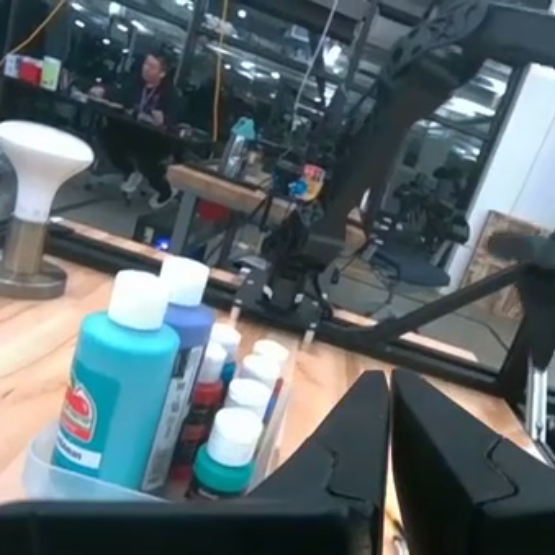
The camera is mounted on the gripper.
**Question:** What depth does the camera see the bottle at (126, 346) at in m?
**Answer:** approximately 0.261 meters

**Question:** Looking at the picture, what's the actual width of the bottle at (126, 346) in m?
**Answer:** approximately 0.049 meters

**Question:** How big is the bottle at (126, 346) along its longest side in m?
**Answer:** approximately 0.111 meters

